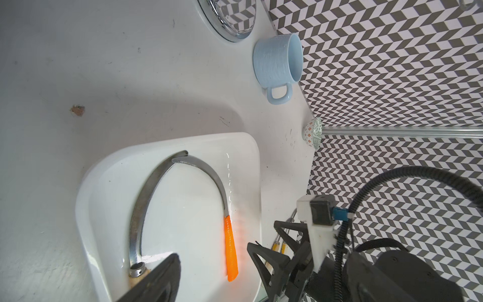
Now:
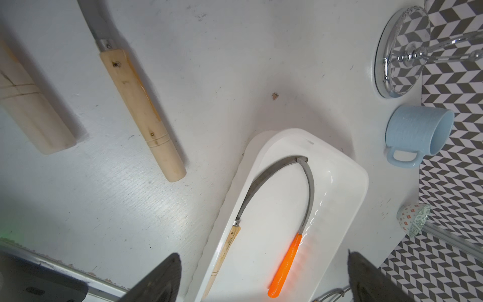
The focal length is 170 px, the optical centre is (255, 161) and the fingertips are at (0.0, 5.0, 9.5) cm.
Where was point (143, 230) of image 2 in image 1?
out of view
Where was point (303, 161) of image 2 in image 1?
[183, 157]
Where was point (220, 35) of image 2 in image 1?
out of view
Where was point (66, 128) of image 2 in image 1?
out of view
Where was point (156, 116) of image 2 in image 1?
out of view
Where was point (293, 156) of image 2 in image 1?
[166, 159]
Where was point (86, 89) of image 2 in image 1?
out of view
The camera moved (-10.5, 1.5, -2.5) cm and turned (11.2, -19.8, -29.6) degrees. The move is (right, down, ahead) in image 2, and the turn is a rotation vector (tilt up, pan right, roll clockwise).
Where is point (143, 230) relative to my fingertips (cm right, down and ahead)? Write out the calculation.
In image 1: out of view, so can't triangulate
Estimated depth ≈ 22.8 cm
Right of the camera ≈ -15.1 cm
Down from the camera ≈ 8.8 cm
Offset = (right, down, depth) - fingertips = (-15.1, 8.8, 22.8) - (0.0, 5.0, 9.5) = (-15.1, 3.8, 13.3) cm
If I closed now, would that point be between the fingertips? no
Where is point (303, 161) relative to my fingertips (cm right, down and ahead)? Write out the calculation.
In image 1: (183, 157)
Lens distortion: small
With the camera's turn undone = (183, 157) rotated by (-11.2, 19.8, 29.6) degrees = (246, 170)
Parallax in x = 246 - 303 = -57 px
Pixels from centre = 246 - 255 = -9 px
Depth = (focal length × move right - pixels from centre × move ahead) / parallax = (170 × (-10.5) - (-9) × (-2.5)) / (-57) = (-1785 - 22.5) / (-57) = -1807.5 / (-57) = 31.7 cm
Right of the camera = (x - centre x) × depth / focal length = (303 - 255) × 31.7 / 170 = 9.0 cm
Down from the camera = (y - centre y) × depth / focal length = (161 - 161) × 31.7 / 170 = 0.0 cm
Offset = (right, down, depth) - fingertips = (9.0, 0.0, 31.7) - (0.0, 5.0, 9.5) = (9.0, -5.0, 22.2) cm
If I closed now, would that point be between the fingertips? no
